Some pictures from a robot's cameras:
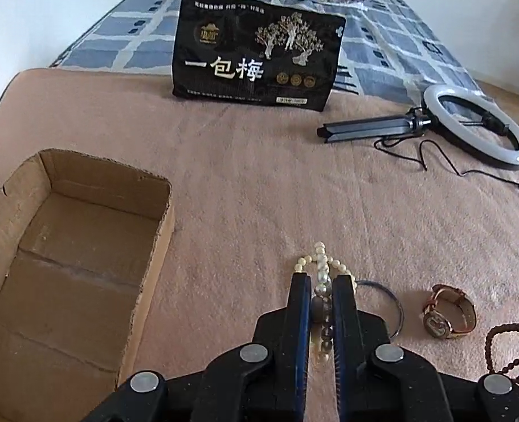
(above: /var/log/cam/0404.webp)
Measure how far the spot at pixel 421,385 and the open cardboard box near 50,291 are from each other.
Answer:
It comes to 32.1 cm.
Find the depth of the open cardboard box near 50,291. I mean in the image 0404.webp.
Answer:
Looks like 28.2 cm.
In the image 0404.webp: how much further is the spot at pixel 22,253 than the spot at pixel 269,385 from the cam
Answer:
Estimated 22.3 cm.
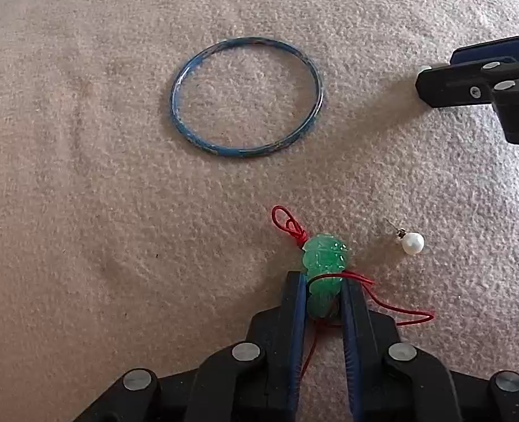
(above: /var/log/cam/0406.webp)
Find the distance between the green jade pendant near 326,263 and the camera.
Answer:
I'd say 12.0 cm.
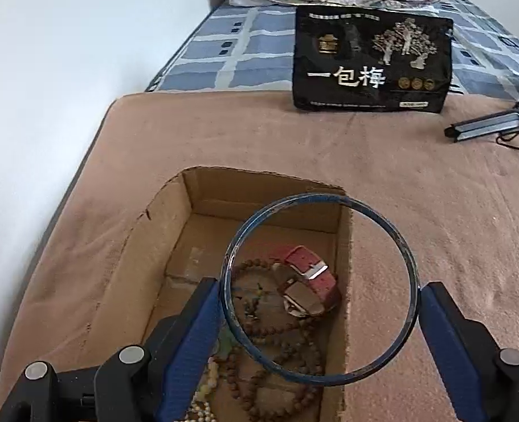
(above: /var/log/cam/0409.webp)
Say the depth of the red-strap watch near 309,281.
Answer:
Estimated at 23.8 cm.
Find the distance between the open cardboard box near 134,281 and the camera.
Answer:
It's about 28.2 cm away.
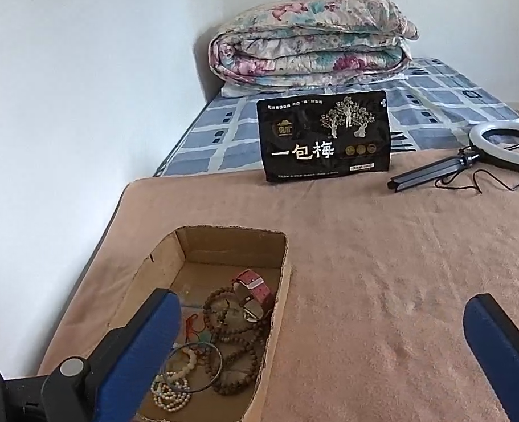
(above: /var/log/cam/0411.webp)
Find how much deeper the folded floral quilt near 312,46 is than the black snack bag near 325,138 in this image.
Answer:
About 51.4 cm further away.
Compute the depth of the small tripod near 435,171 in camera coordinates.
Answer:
Its depth is about 56.8 cm.
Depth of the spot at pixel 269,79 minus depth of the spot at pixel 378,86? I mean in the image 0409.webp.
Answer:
Close to 13.7 cm.
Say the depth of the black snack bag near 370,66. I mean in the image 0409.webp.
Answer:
Roughly 44.8 cm.
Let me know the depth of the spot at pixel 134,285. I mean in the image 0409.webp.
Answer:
27.9 cm, roughly.
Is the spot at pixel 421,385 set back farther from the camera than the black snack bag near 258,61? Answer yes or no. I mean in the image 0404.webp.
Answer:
no
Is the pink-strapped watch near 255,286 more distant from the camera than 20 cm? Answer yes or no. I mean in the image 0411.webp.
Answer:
yes
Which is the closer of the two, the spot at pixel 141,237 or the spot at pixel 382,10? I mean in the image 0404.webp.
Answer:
That would be the spot at pixel 141,237.
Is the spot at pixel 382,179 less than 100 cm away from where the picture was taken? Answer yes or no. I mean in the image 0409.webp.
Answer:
yes
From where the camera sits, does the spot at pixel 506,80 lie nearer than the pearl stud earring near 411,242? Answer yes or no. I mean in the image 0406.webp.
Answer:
yes
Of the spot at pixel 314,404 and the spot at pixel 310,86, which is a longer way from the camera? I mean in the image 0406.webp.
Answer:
Farther: the spot at pixel 310,86
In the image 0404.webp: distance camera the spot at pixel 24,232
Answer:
31.1 cm, roughly.
